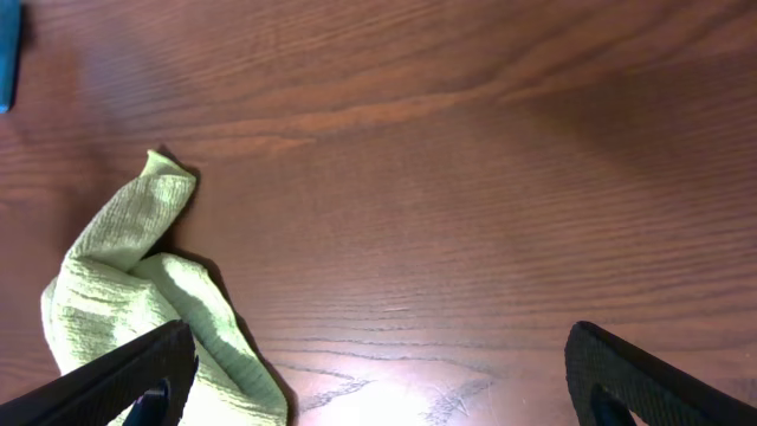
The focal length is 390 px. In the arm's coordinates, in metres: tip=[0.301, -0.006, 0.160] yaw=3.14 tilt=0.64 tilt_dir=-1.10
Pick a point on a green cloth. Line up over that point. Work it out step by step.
Green cloth: pixel (114, 295)
Where the gripper would land: (457, 295)
Error right in the image ≈ -0.253 m
Error up in the image ≈ -0.004 m
Image right, in the arm's axes = (cos(yaw), sin(yaw)) = (cos(3.14), sin(3.14)) = (-1.000, 0.002)
Image up, in the arm's axes = (-sin(yaw), cos(yaw)) = (-0.002, -1.000)
Move = error right · image right + error up · image up = -0.253 · (-1.000, 0.002) + (-0.004) · (-0.002, -1.000) = (0.253, 0.003) m
Goal = tip + move = (0.301, -0.006) + (0.253, 0.003) = (0.554, -0.003) m
Length of the move = √(0.253² + 0.003²) = 0.253 m
Lined up already (within 0.02 m)? 0.253 ≥ 0.02, so no
